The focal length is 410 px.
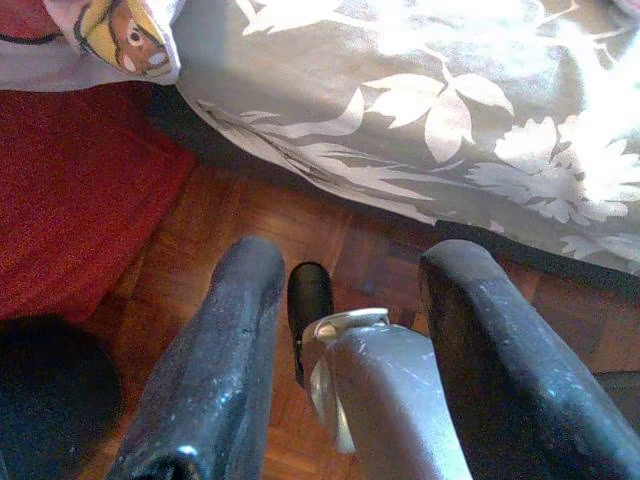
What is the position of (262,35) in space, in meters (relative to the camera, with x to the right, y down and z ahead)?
(-0.036, -0.122, 0.240)

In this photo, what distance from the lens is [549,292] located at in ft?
2.207

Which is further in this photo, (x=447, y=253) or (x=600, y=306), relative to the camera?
(x=600, y=306)

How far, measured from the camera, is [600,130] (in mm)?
241

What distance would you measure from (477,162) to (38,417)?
1.725 ft

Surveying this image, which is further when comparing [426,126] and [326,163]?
[326,163]

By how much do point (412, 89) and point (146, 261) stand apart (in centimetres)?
55.2

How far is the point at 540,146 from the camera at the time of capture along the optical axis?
0.819ft

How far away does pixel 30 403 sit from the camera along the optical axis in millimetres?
450

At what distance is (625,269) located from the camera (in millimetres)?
389

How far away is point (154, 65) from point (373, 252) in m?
0.500

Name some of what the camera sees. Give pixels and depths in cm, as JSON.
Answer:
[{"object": "wooden floor", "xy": [196, 236], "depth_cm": 65.9}]

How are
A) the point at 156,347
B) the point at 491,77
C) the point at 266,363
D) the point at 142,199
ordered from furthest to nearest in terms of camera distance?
the point at 156,347 > the point at 142,199 > the point at 491,77 > the point at 266,363

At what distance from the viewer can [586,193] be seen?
260 millimetres

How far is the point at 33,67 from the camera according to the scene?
9.77 inches

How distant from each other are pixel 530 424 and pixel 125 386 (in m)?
0.735

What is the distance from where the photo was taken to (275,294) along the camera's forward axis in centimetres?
8.5

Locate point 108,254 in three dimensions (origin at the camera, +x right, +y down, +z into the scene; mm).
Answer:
(-293, 19, 548)
